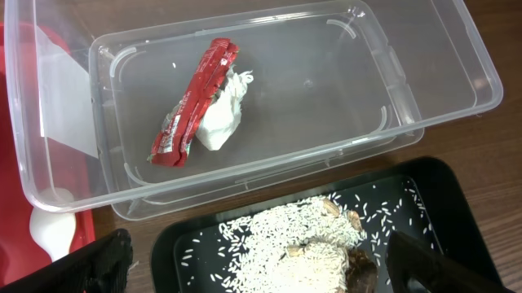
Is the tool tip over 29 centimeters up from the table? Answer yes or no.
No

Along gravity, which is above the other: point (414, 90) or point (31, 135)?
point (31, 135)

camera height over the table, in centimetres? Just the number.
24.7

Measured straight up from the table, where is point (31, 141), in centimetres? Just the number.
9.5

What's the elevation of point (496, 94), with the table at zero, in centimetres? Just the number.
10.2

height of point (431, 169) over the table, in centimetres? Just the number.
2.4

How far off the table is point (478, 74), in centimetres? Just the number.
9.5

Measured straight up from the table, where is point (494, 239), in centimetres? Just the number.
0.0

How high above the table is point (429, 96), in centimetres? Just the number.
4.1

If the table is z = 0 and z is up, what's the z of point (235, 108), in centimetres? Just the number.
3.3

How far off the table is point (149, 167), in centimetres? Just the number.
0.0

